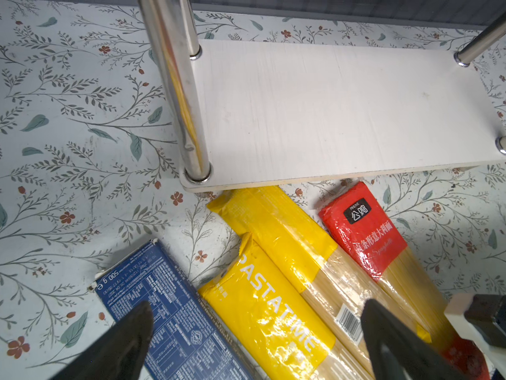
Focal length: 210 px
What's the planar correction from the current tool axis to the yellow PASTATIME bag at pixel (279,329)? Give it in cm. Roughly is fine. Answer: Right by 3 cm / down by 15 cm
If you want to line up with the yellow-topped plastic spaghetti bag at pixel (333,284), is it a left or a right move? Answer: Right
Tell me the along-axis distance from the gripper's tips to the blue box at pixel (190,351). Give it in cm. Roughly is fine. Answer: Approximately 6 cm
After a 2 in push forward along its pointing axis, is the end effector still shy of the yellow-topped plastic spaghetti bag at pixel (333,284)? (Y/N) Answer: Y
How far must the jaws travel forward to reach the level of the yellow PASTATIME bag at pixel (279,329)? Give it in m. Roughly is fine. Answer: Approximately 0.09 m
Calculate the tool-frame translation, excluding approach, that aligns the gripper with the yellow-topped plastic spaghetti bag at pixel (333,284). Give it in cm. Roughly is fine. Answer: Right by 10 cm / down by 13 cm
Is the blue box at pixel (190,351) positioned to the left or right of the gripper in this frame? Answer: Left
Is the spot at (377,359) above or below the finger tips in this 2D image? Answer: Below
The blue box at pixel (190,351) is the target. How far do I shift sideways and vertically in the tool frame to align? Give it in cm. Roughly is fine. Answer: Left by 7 cm / down by 14 cm
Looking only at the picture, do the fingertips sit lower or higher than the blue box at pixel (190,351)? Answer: Higher
